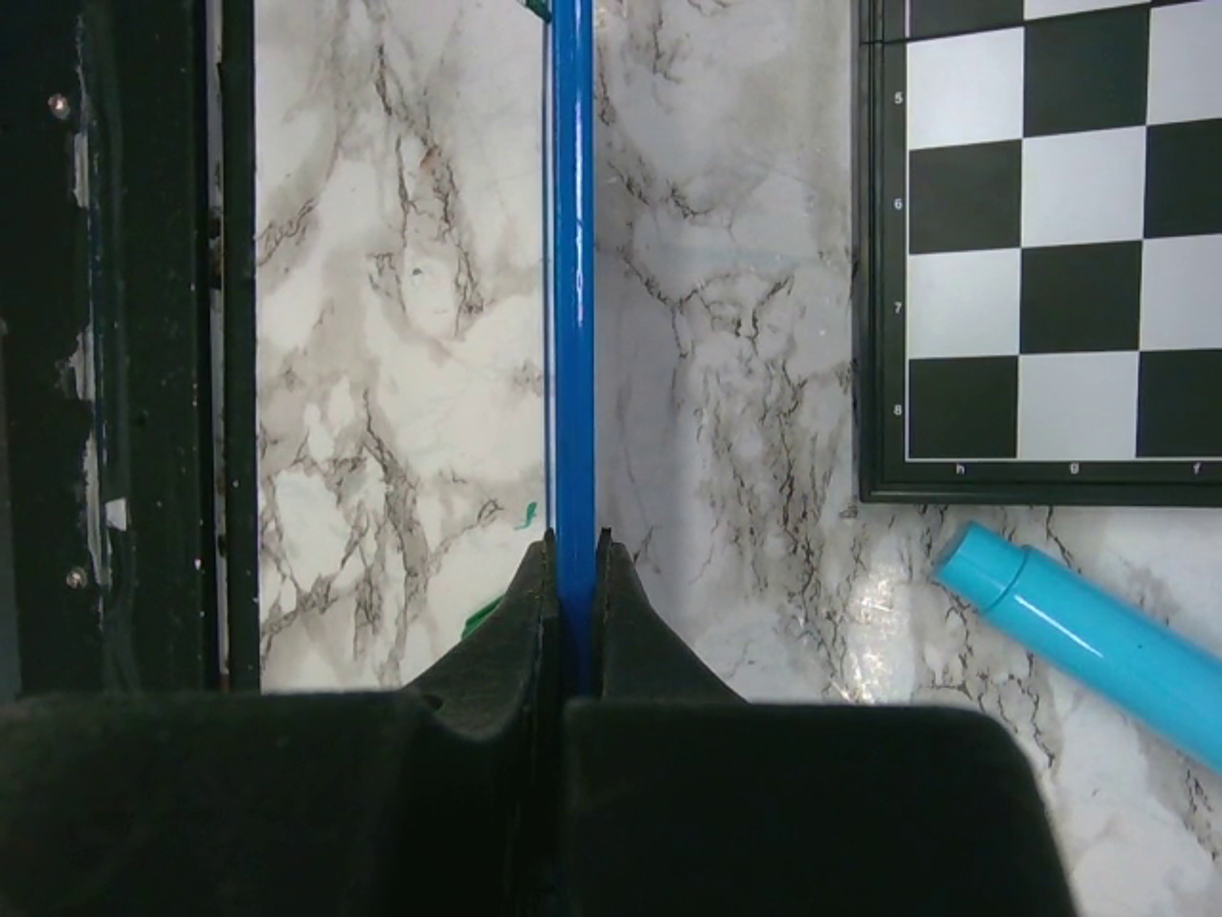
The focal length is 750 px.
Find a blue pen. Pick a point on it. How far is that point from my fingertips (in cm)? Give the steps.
Where the fingertips would meet: at (585, 561), depth ≈ 14.9 cm
Blue pen: at (1159, 677), depth ≈ 23.8 cm
Forward = object depth − fingertip depth = 23.8 − 14.9 = 8.9 cm
Right of the fingertips ≈ 18.1 cm
Down from the fingertips ≈ 4.9 cm
Distance = √(forward² + right² + down²) = √(8.9² + 18.1² + 4.9²) = 20.8 cm
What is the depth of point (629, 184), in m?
0.303
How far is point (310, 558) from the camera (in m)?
0.359
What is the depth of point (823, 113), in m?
0.281
